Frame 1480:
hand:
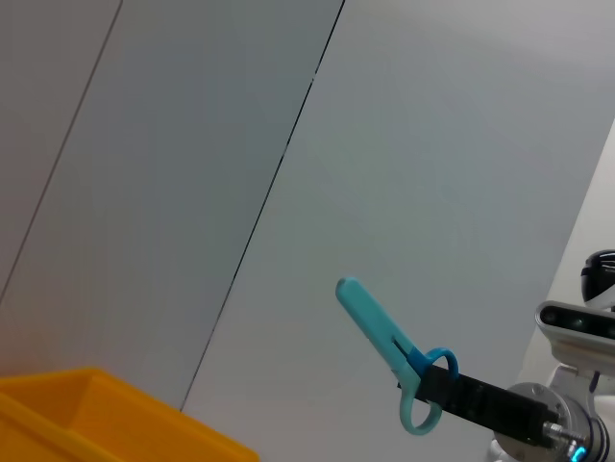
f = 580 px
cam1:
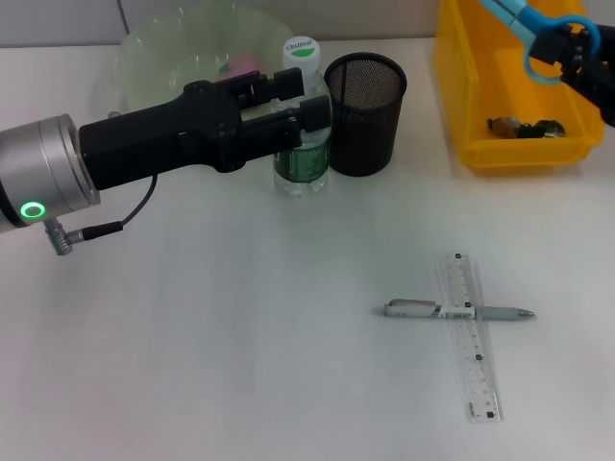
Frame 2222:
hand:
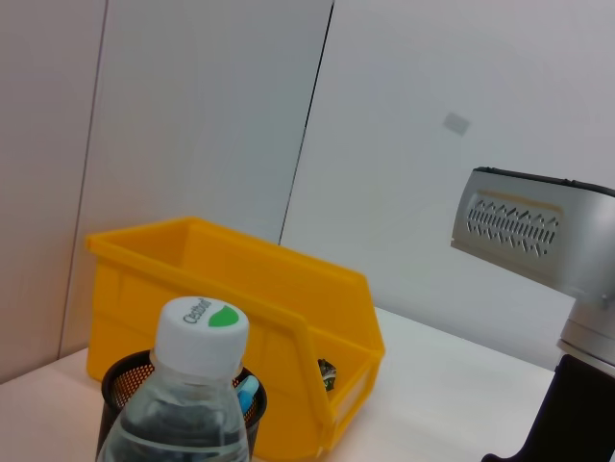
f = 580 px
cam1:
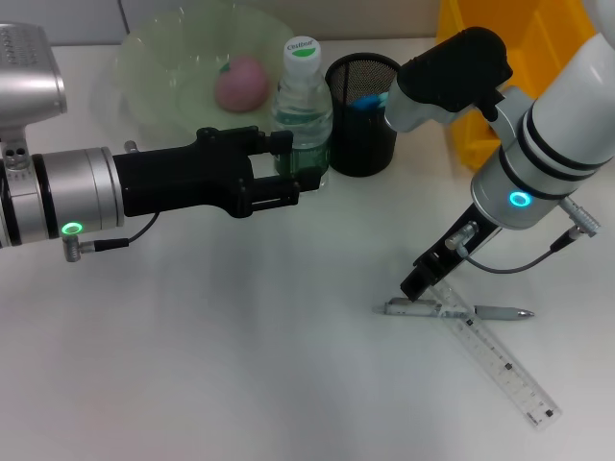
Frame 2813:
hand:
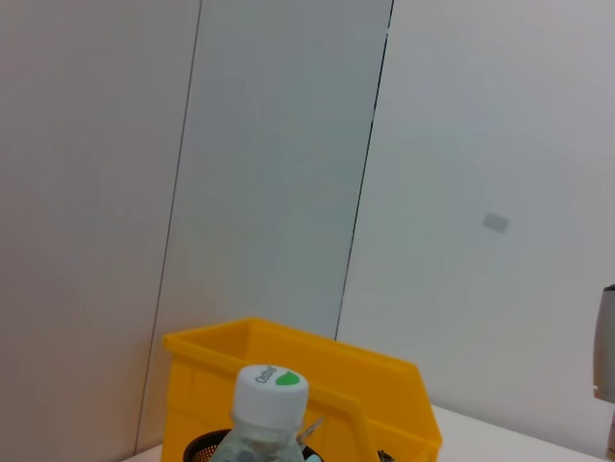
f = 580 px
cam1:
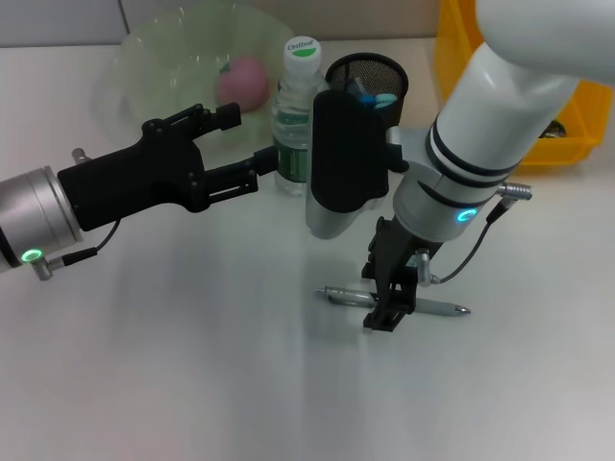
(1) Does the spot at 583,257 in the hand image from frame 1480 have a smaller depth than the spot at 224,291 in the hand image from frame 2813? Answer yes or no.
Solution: No
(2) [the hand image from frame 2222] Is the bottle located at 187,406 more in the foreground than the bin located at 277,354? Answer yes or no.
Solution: Yes
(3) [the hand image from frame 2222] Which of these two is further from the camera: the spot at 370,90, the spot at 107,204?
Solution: spot at 370,90
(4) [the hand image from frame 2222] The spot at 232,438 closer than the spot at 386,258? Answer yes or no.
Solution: Yes
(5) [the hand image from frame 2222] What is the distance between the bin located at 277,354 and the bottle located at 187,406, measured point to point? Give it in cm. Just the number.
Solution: 19.2
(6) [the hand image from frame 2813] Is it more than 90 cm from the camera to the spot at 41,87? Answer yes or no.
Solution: No
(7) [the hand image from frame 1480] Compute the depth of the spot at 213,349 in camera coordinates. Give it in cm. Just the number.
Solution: 86.5
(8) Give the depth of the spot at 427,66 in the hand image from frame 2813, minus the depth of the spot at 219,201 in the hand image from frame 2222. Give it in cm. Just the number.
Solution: 17.5
